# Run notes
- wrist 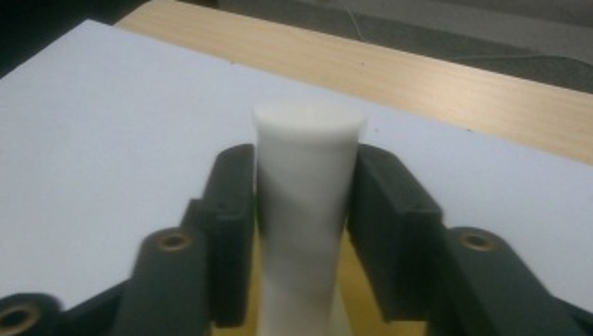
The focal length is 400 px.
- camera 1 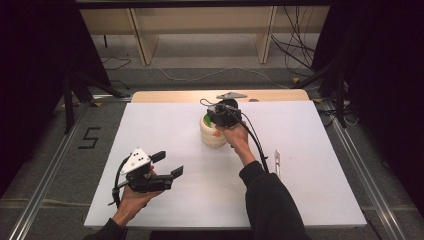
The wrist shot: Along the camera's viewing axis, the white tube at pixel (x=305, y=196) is 80 mm out.
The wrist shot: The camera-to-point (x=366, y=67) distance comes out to 368 mm.
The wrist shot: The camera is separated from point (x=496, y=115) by 320 mm.
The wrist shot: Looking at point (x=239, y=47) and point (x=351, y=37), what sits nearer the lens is point (x=239, y=47).
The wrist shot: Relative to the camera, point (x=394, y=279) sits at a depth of 74 mm.
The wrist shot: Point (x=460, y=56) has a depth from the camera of 1441 mm.
